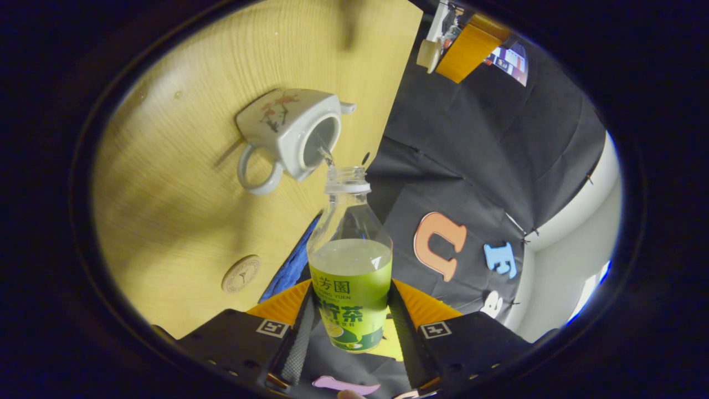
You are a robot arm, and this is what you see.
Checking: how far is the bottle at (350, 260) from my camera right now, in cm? That's 10.2 centimeters.
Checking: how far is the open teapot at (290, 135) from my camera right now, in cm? That's 10.1 centimeters.
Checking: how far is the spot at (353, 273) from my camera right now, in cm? That's 9.9 centimeters.
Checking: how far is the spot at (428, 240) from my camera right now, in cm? That's 76.1 centimeters.
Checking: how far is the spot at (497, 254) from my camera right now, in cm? That's 85.3 centimeters.
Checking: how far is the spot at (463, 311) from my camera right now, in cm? That's 63.2 centimeters.
